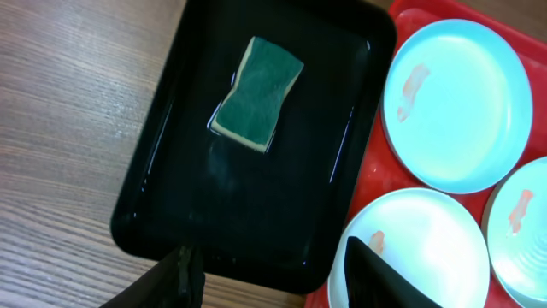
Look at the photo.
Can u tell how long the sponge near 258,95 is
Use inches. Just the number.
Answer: 3.6
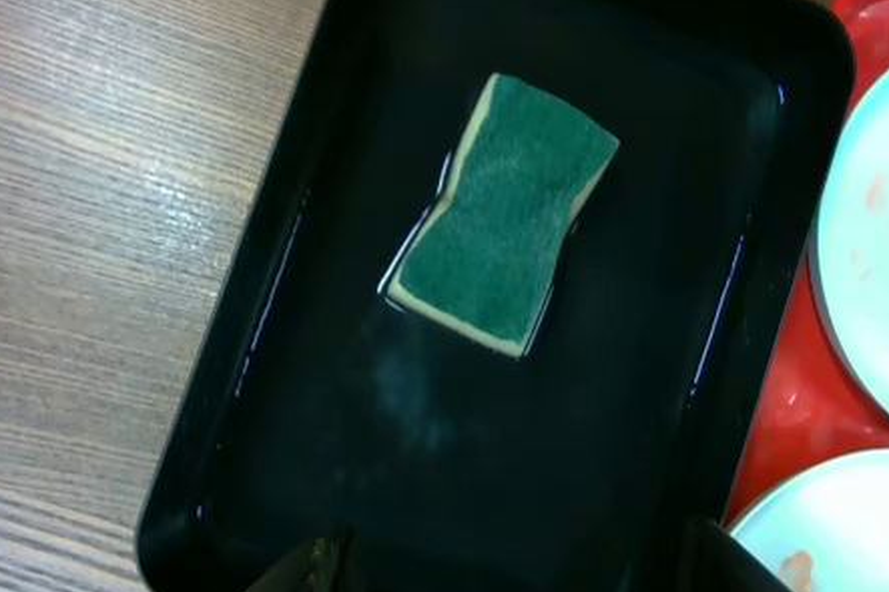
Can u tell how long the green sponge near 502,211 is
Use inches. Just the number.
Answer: 3.5
